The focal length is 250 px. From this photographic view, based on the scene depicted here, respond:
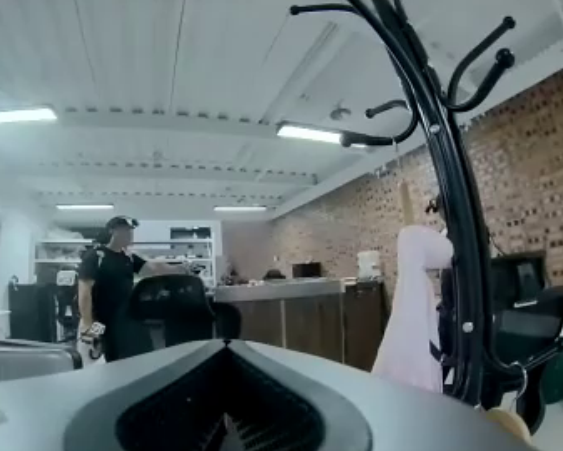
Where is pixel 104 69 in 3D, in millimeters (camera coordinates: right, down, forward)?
(-1484, -1404, 1646)

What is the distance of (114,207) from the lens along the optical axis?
13.857 feet

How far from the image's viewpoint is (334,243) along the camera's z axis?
4.448 metres

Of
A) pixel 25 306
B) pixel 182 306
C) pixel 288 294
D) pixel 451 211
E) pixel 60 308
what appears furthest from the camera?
pixel 60 308

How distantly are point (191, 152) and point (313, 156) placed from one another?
1958 mm

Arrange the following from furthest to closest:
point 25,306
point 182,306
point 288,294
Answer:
point 25,306 > point 288,294 > point 182,306

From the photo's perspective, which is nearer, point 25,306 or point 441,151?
point 441,151

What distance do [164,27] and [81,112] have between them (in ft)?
4.840

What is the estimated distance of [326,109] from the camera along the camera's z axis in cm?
287.2

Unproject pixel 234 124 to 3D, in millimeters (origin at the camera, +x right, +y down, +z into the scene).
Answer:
(-524, -1201, 2823)

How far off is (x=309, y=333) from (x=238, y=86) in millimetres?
2247

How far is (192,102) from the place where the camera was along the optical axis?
7.877 feet

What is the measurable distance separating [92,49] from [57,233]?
3.840 metres

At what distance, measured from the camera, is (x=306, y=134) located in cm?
252.6

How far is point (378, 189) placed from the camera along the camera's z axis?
3.605m

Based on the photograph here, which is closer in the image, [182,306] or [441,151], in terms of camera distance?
[441,151]

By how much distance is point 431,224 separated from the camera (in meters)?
2.886

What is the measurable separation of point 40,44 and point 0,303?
12.170 ft

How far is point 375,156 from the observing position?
11.845 ft

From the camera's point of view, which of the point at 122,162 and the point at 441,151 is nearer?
the point at 441,151

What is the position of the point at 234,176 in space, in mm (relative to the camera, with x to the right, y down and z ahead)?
(-813, -880, 4358)

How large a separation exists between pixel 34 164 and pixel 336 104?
15.068 ft

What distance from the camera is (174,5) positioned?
51.37 inches
